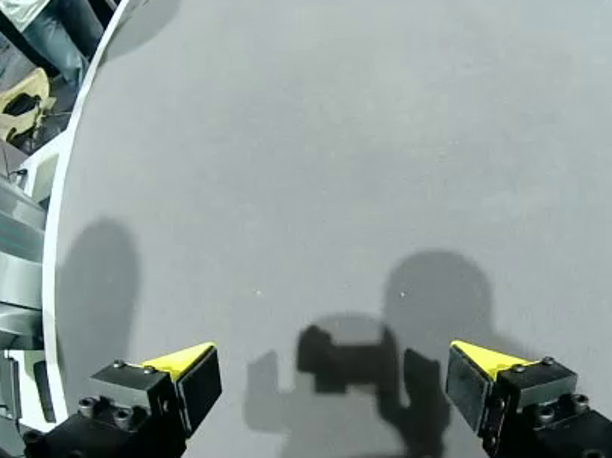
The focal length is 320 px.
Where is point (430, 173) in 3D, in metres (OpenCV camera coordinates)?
(0.091, -0.041, 0.222)

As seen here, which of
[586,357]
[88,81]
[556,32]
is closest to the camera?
[586,357]

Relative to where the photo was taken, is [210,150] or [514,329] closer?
[514,329]

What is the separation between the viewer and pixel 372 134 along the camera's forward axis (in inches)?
9.54

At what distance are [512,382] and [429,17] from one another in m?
0.352

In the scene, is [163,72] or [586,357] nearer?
[586,357]

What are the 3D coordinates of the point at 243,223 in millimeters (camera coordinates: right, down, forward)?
(-48, -4, 243)

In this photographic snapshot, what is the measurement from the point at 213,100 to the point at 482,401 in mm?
317

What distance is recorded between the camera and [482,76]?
0.238 meters

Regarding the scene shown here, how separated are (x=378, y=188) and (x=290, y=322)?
0.113m

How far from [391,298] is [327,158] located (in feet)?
0.378

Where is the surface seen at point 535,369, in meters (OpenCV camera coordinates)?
(0.063, 0.039, 0.066)

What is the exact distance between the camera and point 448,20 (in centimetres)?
26.8

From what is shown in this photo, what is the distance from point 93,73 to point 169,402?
1.780 ft

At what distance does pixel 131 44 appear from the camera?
1.270ft

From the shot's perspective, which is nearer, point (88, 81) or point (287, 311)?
point (287, 311)

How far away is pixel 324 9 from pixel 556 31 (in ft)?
0.932

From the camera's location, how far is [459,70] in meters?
0.245

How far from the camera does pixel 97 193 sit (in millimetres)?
297

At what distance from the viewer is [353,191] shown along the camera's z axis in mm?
231

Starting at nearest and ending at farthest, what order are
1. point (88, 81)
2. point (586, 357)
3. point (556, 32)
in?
point (586, 357) → point (556, 32) → point (88, 81)

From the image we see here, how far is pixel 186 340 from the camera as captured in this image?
0.225 m

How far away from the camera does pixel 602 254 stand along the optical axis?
0.170 m
